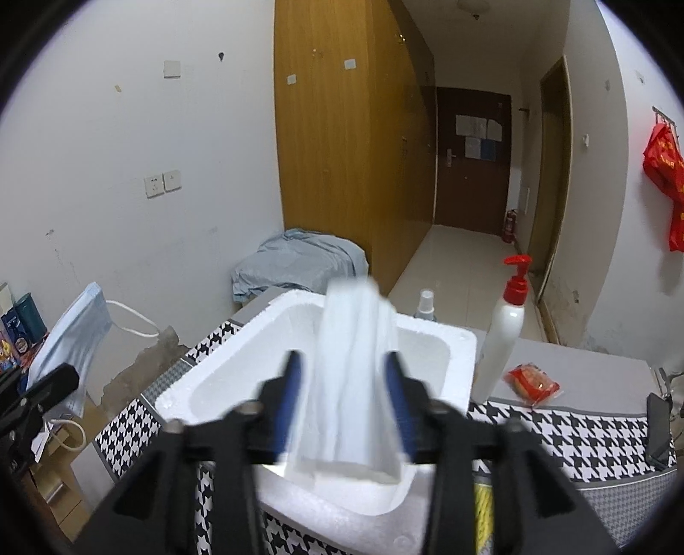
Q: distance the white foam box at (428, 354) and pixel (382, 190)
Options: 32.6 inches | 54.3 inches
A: 54.3 inches
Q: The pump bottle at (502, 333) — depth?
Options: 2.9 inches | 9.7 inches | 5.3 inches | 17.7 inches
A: 9.7 inches
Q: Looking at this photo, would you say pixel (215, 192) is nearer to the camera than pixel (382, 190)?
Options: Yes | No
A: Yes
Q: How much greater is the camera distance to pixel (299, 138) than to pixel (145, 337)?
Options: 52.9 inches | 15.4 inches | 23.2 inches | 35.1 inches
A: 15.4 inches
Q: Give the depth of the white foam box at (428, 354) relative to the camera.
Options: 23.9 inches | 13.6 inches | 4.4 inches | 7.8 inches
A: 7.8 inches
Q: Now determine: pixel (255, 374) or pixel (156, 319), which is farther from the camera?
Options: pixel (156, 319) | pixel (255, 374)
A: pixel (156, 319)
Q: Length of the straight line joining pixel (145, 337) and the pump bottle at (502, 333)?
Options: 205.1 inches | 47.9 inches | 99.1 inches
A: 47.9 inches
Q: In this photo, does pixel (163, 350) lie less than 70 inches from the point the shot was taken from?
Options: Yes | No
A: Yes
